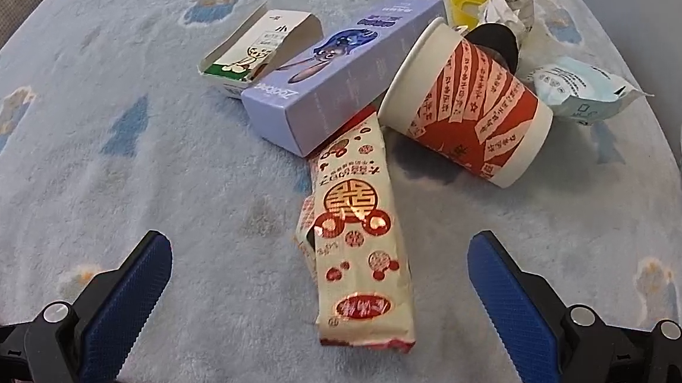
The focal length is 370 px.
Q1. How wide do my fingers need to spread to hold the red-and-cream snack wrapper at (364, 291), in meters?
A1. 0.033

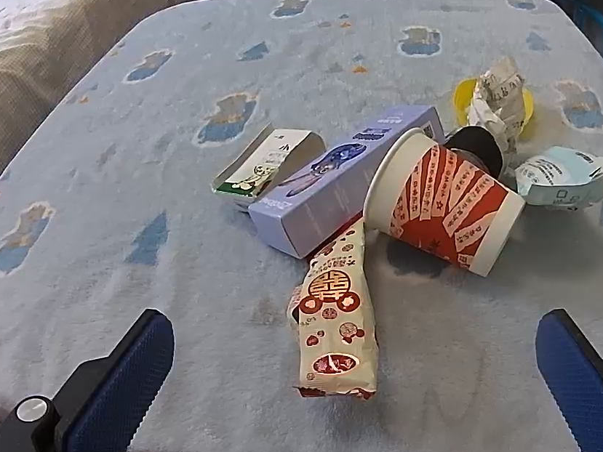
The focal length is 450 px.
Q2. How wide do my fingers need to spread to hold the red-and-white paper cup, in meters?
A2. 0.080

